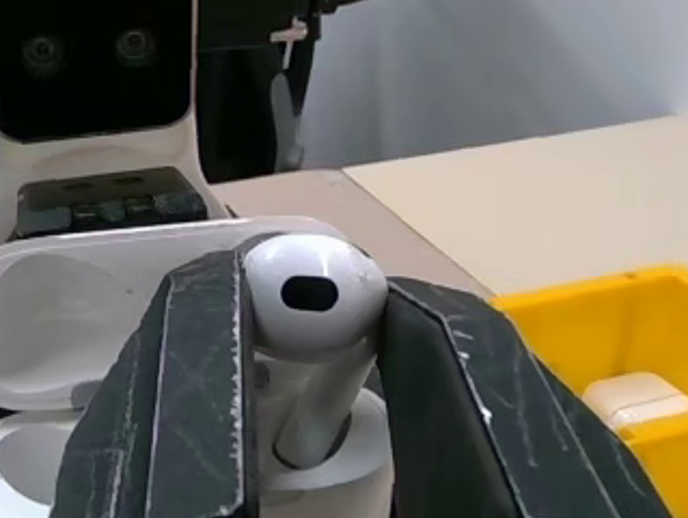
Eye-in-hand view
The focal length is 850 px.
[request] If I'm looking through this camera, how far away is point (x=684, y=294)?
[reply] approx. 449 millimetres
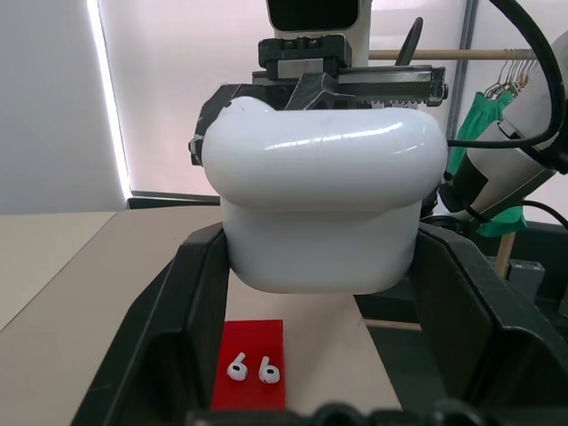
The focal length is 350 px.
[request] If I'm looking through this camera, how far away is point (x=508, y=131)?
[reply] approx. 296 millimetres
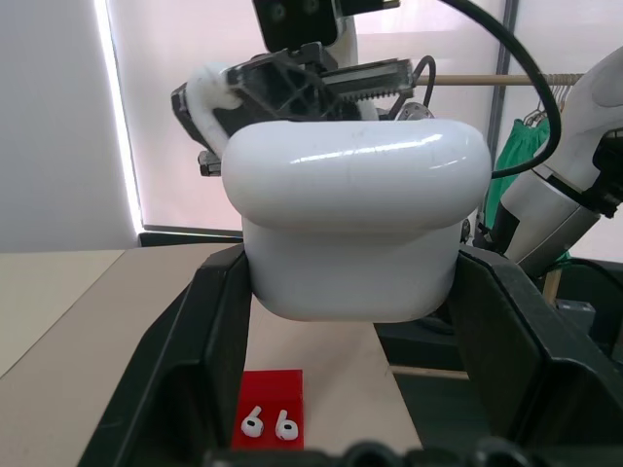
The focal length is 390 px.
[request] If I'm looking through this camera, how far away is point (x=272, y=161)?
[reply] approx. 74 millimetres
